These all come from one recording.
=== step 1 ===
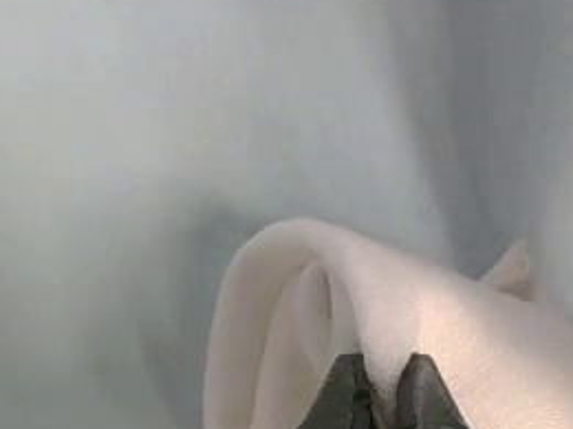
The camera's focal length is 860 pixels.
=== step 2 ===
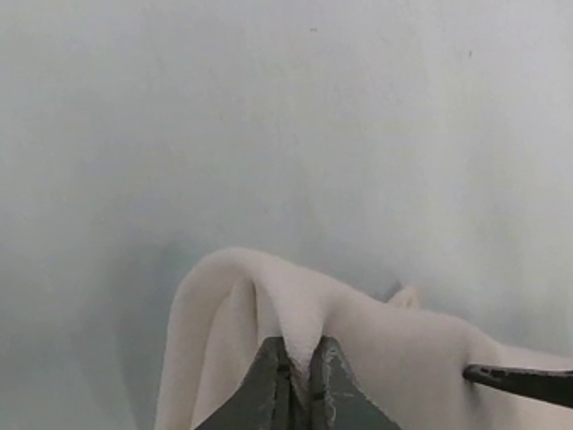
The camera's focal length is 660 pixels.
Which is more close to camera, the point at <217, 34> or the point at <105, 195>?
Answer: point at <105, 195>
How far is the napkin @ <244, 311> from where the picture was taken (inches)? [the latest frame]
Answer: 6.2
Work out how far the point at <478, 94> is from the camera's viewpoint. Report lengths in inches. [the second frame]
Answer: 10.7
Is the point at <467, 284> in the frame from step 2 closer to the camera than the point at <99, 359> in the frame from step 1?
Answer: Nope.
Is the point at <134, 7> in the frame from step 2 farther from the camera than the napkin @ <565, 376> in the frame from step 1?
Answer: Nope.
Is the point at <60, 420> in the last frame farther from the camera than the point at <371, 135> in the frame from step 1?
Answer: Nope.
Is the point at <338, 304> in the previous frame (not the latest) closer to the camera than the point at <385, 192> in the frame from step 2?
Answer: Yep.
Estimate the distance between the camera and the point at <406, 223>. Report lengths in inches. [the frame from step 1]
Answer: 8.1
